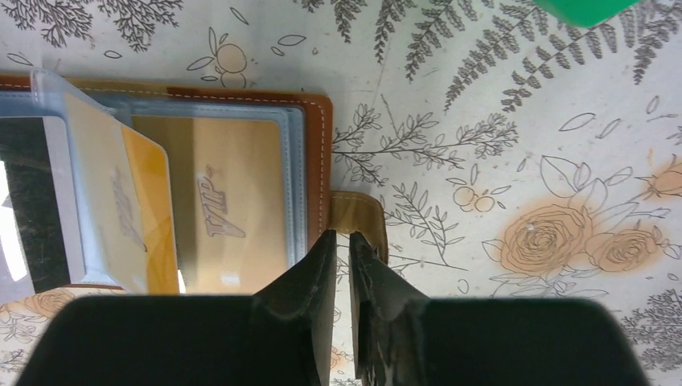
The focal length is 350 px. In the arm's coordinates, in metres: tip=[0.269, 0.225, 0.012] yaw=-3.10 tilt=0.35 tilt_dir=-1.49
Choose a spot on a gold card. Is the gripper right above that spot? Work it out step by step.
Gold card: pixel (223, 152)
Spot straight below the gripper: (342, 228)
Gap right in the picture ≈ -0.042 m
Gap up in the picture ≈ 0.042 m
Picture right, in the arm's axes = (cos(yaw), sin(yaw)) = (cos(-3.10), sin(-3.10)) = (-0.999, -0.042)
Picture up, in the arm's axes = (-sin(yaw), cos(yaw)) = (0.042, -0.999)
Move = gap right × picture right + gap up × picture up = -0.042 × (-0.999, -0.042) + 0.042 × (0.042, -0.999) = (0.044, -0.040) m
Target = tip + move = (0.269, 0.225) + (0.044, -0.040) = (0.313, 0.185) m
Length of the move = √(0.044² + (-0.040)²) = 0.059 m
Lined up (within 0.02 m)? 0.059 ≥ 0.02, so no
